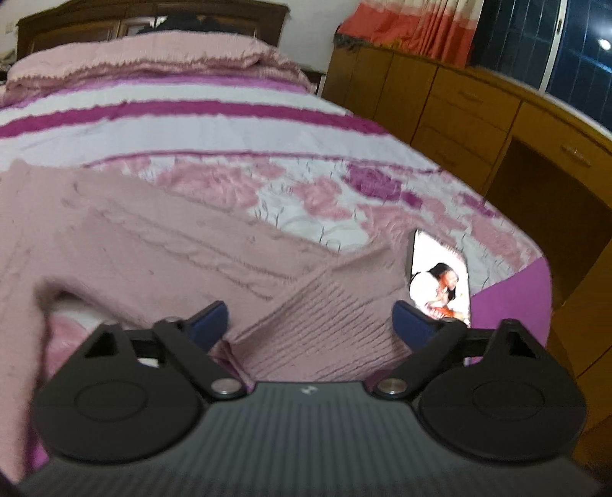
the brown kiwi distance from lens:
Not in this picture
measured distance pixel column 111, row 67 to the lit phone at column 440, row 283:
46.6 inches
